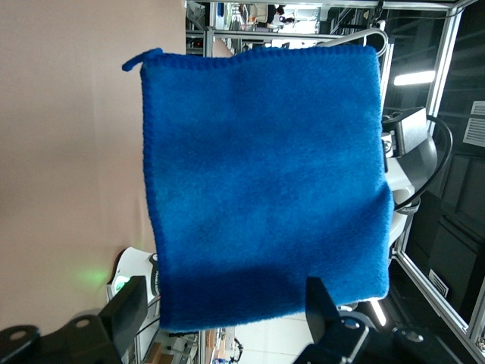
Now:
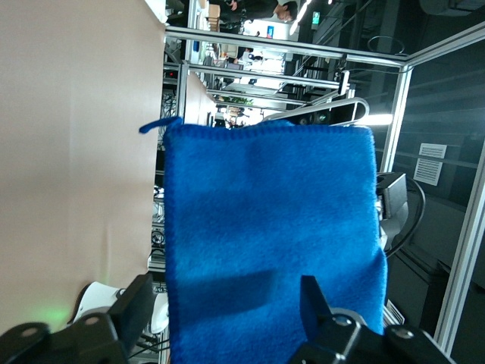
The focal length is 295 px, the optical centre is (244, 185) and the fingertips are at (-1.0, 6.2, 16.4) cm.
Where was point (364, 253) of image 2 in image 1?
[366, 187]
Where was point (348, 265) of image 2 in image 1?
[348, 200]
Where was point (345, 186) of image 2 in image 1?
[343, 114]
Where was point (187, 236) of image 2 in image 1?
[164, 166]
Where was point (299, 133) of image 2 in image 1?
[289, 56]
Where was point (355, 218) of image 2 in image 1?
[354, 147]
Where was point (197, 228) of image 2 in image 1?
[174, 158]
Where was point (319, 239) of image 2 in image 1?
[311, 170]
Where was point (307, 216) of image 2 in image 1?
[295, 145]
